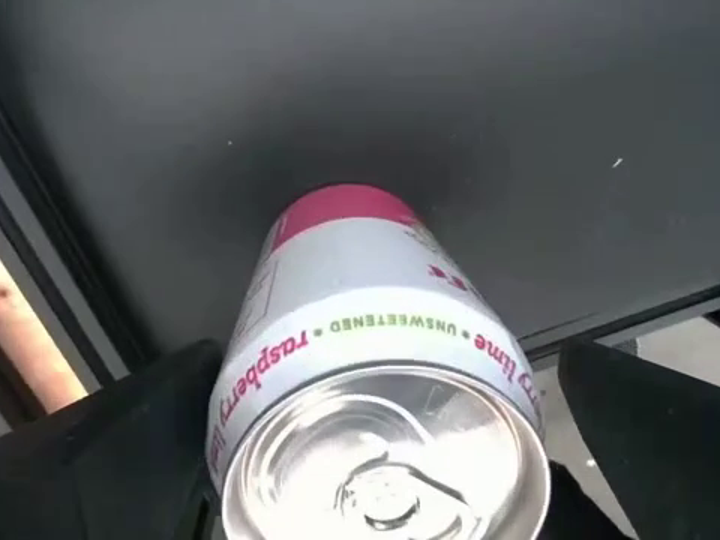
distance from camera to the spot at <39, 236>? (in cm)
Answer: Somewhere near 17.8 centimeters.
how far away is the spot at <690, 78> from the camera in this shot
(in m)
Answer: Its depth is about 0.180 meters.
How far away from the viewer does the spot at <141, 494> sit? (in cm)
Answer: It's about 7.7 centimeters away.
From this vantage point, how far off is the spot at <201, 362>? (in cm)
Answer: Approximately 10.1 centimeters.
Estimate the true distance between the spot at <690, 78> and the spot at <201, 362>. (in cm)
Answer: Roughly 19.5 centimeters in a straight line.
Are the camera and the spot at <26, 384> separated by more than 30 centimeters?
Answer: nope
